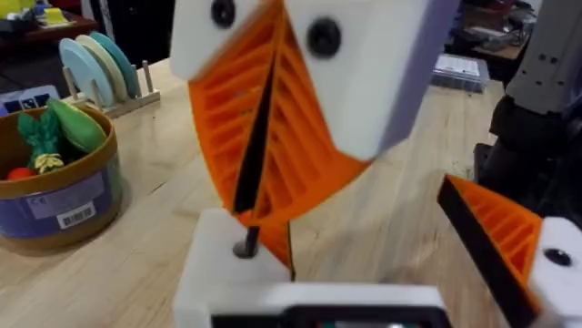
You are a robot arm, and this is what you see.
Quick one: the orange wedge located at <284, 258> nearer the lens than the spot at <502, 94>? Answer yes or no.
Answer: yes
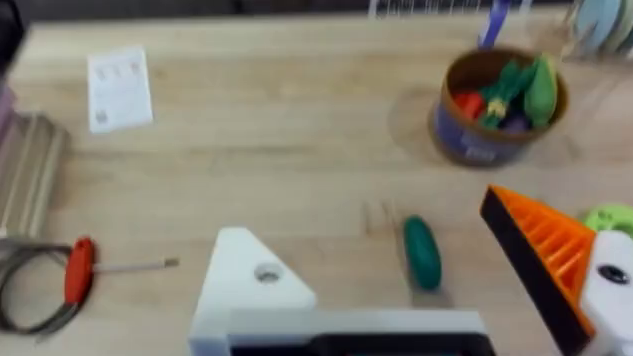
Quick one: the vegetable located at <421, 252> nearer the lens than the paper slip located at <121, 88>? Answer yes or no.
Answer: yes
